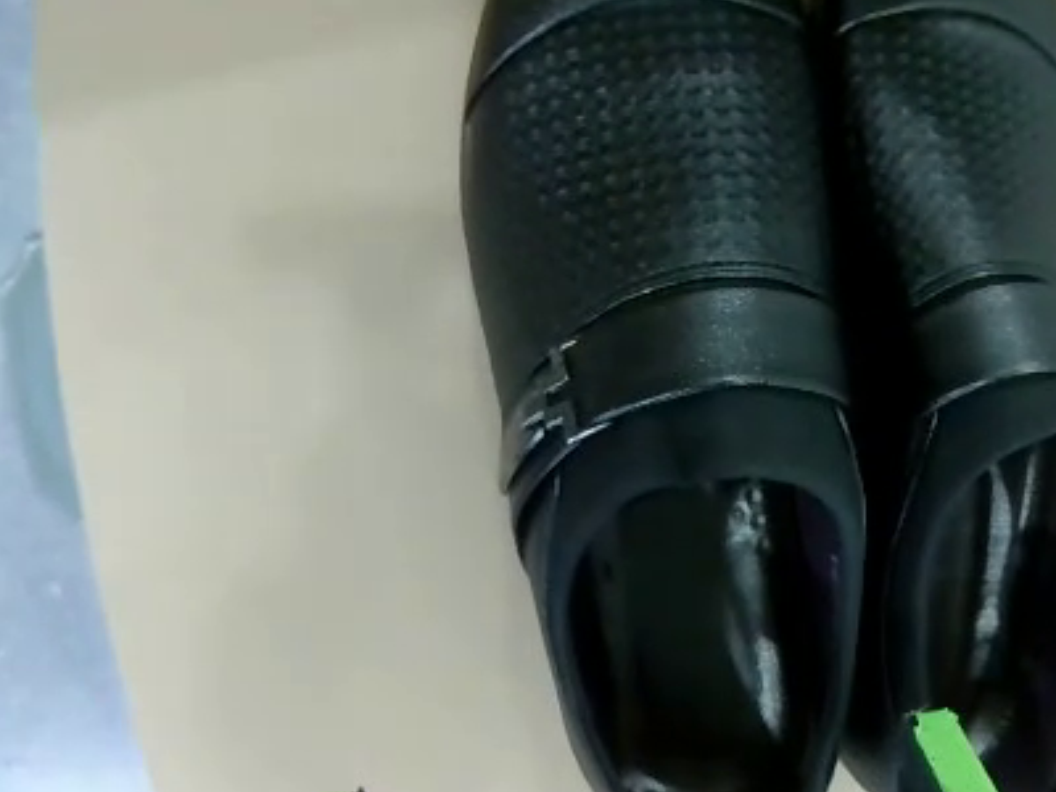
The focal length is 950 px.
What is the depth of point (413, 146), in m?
0.243
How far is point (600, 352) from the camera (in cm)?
18.9
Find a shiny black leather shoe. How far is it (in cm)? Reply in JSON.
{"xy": [645, 162], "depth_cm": 19.6}
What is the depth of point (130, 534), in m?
0.272
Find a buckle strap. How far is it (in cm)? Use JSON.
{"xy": [685, 341], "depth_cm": 18.1}
